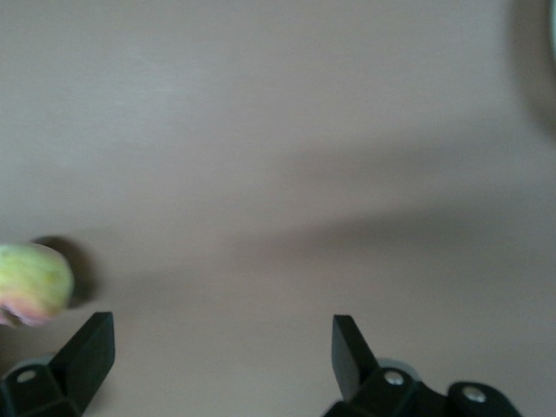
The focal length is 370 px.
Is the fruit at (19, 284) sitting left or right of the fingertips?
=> Left
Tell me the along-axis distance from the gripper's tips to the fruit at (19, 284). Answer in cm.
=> 14.7 centimetres
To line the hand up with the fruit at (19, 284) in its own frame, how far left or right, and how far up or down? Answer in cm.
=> 18.4 centimetres to the left and 4.0 centimetres down
